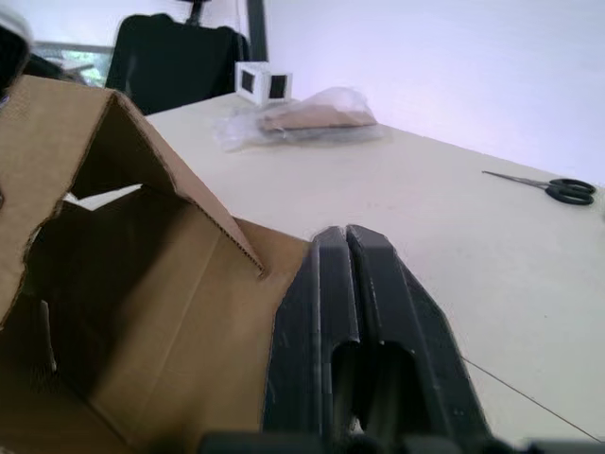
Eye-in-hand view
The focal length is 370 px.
[request] Find the distance between the surface at (533, 365) and the camera. Answer in a sentence.
[reply] The surface at (533, 365) sits about 0.28 metres away.
[request] Not the pixel distance, the real one: how far is the surface at (330, 115) from the surface at (59, 156)? Tell me briefly.
[reply] Close to 0.60 metres.
[request] Compute the depth of the surface at (437, 318) in camera coordinates. Answer in a sentence.
[reply] It's 0.07 metres away.
[request] Guess how far the surface at (330, 115) is from the lens. Answer in a sentence.
[reply] It's about 0.67 metres away.
